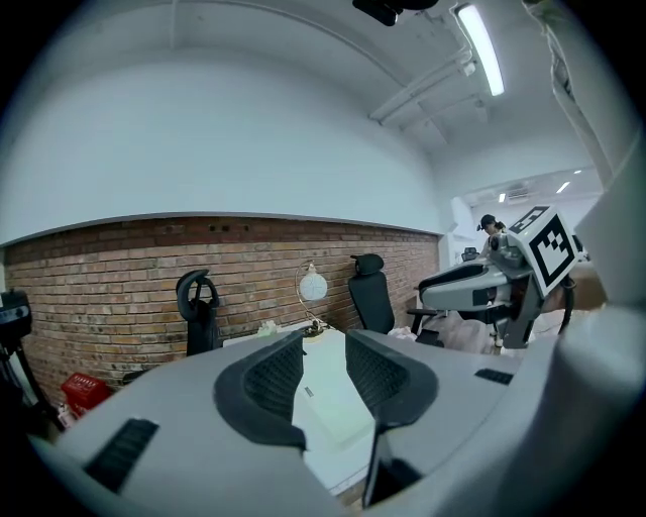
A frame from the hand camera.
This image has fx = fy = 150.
Out of pixel (318,236) and pixel (460,242), closest to the camera is pixel (318,236).
From the lens, pixel (433,264) is about 2201 mm away.
Measured from the camera, pixel (385,228) is 1488 mm away.
